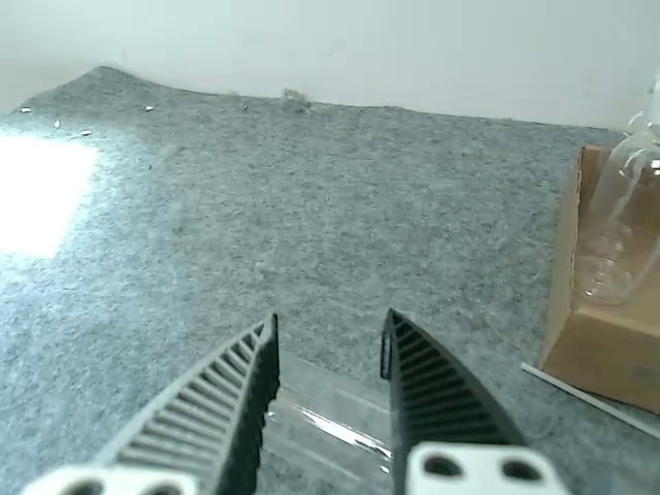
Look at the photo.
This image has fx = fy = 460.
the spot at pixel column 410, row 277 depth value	34.7 cm
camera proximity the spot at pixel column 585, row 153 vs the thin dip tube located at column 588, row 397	the thin dip tube located at column 588, row 397
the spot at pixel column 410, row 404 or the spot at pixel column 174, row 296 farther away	the spot at pixel column 174, row 296
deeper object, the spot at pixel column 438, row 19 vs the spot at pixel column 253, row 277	the spot at pixel column 438, row 19
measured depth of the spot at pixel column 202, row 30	59.8 cm
